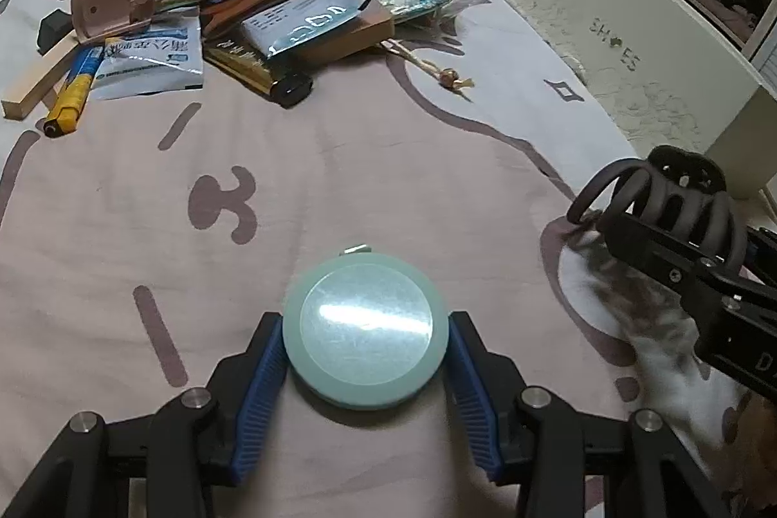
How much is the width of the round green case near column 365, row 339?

4.8 centimetres

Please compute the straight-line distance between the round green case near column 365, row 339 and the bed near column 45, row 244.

12.6 centimetres

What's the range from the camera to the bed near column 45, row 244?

11.7 centimetres

